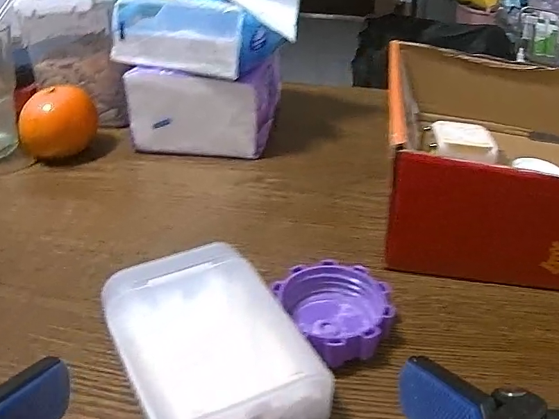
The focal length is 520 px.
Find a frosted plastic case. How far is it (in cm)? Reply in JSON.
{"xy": [214, 368], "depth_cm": 17.4}
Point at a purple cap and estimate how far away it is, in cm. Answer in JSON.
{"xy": [332, 313], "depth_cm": 22.3}
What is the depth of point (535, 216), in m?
0.220
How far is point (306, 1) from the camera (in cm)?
423.3
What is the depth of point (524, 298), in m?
0.241
